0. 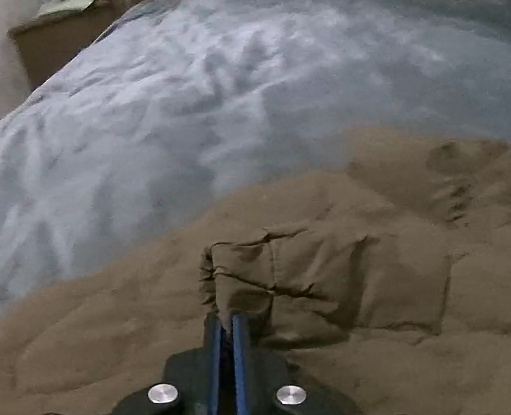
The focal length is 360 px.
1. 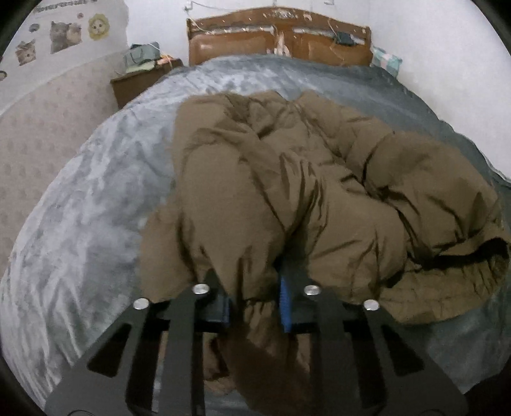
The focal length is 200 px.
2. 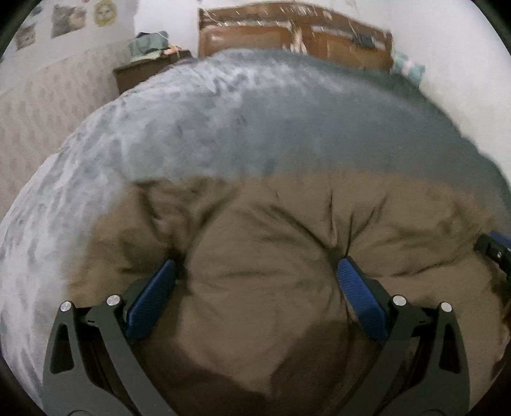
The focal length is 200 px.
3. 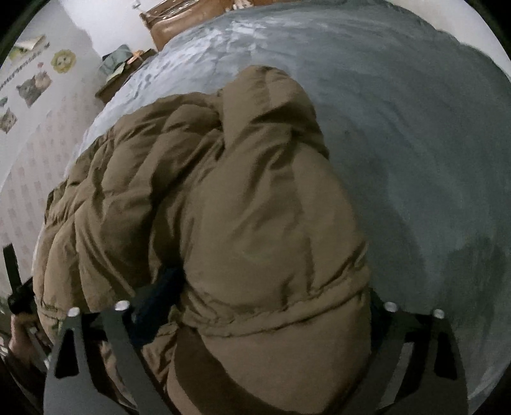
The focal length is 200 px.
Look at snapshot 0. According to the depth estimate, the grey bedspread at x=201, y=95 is 55.8 cm from the camera.
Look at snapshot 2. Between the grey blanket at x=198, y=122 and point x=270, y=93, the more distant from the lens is point x=270, y=93.
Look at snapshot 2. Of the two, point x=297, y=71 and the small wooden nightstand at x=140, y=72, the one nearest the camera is point x=297, y=71.
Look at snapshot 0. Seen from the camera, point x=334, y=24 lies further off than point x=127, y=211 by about 52.9 cm.
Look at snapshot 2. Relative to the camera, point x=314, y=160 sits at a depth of 26.1 cm.
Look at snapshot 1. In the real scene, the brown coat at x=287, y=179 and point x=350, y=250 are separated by 6.7 cm, point to point.
